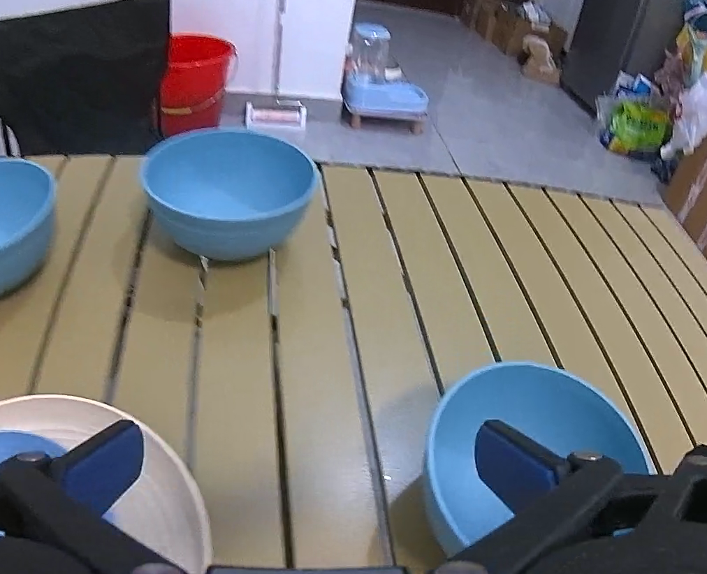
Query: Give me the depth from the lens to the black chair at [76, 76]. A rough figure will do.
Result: In this image, the depth of the black chair at [76, 76] is roughly 0.79 m.
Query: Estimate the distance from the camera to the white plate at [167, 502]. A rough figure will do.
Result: Looking through the camera, the white plate at [167, 502] is about 0.26 m away.
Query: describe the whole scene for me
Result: A tan slatted table holds several blue bowls, plus a pale plate with something blue on it at the lower left. Two dark gripper fingers with blue pads reach in from the bottom edge. Behind the table is a grey floor with a red bucket, a light blue item on short legs, and cardboard boxes and bags on the right.
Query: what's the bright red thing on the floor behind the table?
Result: a red bucket
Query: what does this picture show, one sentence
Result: A gripper's view over a slatted tan table set with blue bowls and a pale plate, with a cluttered room behind it.
